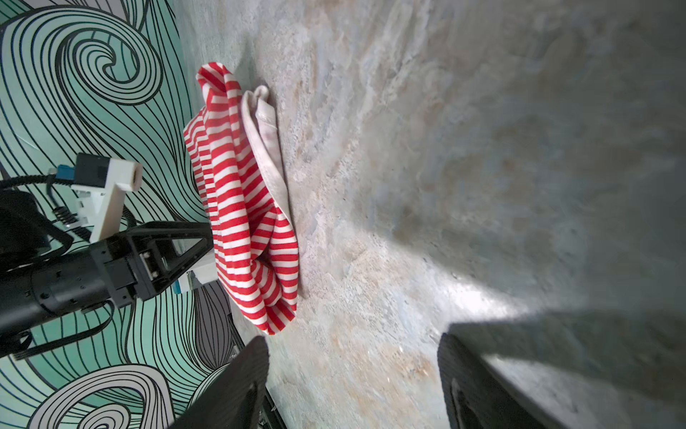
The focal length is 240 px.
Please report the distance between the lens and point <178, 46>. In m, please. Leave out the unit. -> 0.402
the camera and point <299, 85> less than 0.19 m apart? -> yes
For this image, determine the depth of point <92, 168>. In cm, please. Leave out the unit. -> 24.4
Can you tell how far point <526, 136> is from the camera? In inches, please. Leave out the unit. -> 2.5
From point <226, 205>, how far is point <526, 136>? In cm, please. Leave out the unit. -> 16.5
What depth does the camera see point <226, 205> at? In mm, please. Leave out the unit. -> 163
